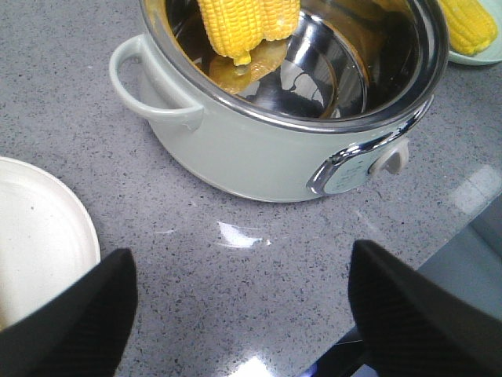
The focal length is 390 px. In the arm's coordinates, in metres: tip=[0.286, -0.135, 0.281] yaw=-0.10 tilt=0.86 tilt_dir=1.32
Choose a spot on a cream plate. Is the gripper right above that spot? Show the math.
Cream plate: pixel (49, 247)
Going straight down, the gripper lands at: (188, 328)
Gap right in the picture ≈ -0.111 m
Gap up in the picture ≈ 0.056 m
Picture right, in the arm's axes = (cos(yaw), sin(yaw)) = (cos(-0.10), sin(-0.10)) = (0.995, -0.100)
Picture up, in the arm's axes = (-sin(yaw), cos(yaw)) = (0.100, 0.995)
Move = gap right * picture right + gap up * picture up = -0.111 * (0.995, -0.100) + 0.056 * (0.100, 0.995) = (-0.105, 0.067) m
Goal = tip + move = (0.286, -0.135) + (-0.105, 0.067) = (0.181, -0.068) m
Length of the move = sqrt((-0.105)^2 + 0.067^2) = 0.125 m
Lined up (within 0.02 m)? 0.125 >= 0.02, so no
